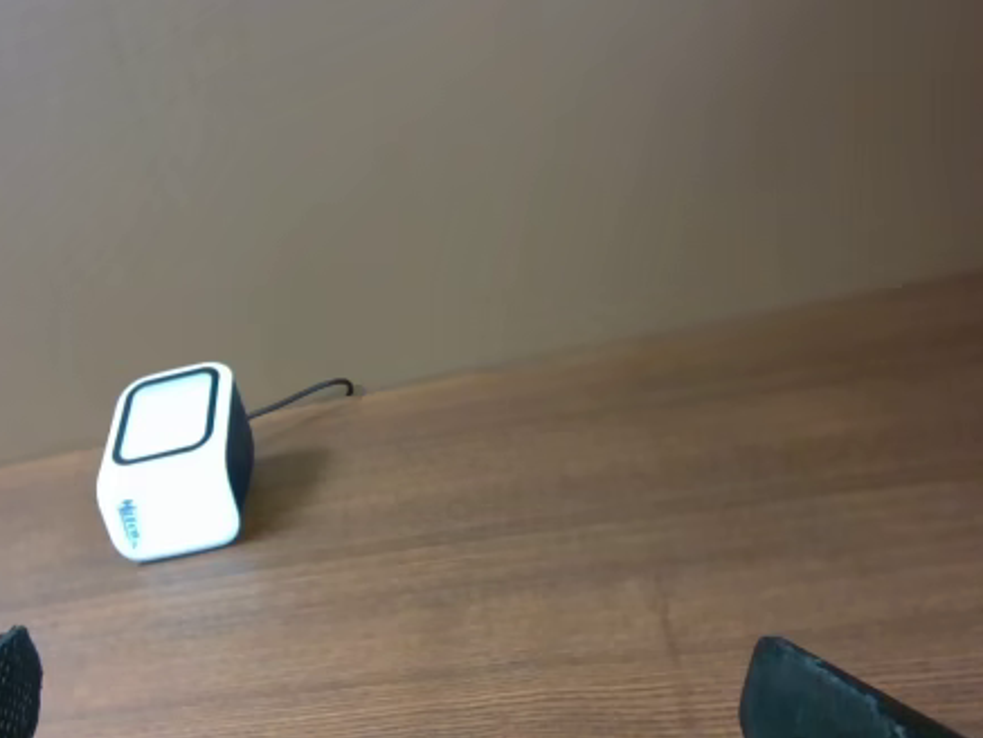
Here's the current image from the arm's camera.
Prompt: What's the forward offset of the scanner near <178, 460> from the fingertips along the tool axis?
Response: Something like 34 centimeters.

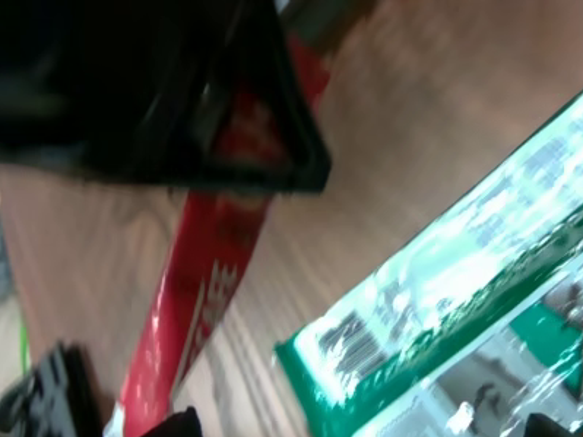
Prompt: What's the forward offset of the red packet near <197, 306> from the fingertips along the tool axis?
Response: Something like 4 centimeters.

